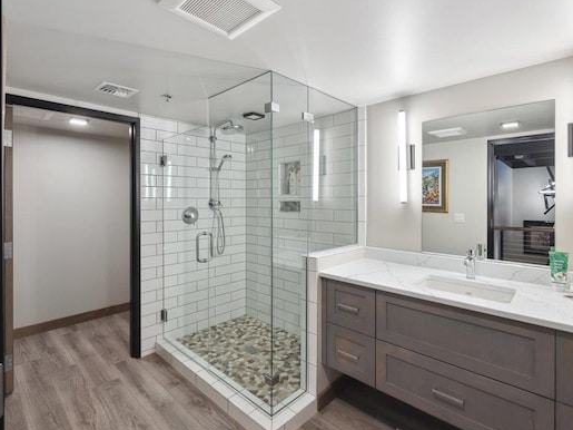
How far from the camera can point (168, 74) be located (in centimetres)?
202

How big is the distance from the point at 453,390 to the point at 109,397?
2274 millimetres

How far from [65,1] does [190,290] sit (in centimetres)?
231

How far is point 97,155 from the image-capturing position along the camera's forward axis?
145 inches

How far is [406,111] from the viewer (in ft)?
7.86

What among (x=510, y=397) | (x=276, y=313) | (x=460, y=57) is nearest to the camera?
(x=510, y=397)

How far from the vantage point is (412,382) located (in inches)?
66.8

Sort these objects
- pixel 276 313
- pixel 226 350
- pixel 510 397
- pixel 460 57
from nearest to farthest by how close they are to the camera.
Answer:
pixel 510 397 → pixel 460 57 → pixel 276 313 → pixel 226 350

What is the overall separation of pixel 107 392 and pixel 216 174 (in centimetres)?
185

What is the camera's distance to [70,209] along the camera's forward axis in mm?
3535

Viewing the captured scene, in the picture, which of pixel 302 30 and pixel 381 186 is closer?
pixel 302 30

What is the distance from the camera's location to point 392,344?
177 cm

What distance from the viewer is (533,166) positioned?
1843 mm

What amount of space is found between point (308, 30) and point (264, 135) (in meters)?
0.78

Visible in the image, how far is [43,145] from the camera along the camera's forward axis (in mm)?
3316

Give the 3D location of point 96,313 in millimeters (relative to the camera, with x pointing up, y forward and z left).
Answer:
(-1172, 3737, 2263)

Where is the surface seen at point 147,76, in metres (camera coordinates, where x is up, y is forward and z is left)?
(0.93, 2.04, 0.93)

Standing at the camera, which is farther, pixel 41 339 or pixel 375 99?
pixel 41 339

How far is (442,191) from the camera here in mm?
2233

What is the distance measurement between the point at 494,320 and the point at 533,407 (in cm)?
37

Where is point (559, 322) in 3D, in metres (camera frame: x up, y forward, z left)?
(-0.45, 1.23, -1.14)

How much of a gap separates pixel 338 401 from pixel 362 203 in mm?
1562

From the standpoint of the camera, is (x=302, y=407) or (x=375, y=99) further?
(x=375, y=99)
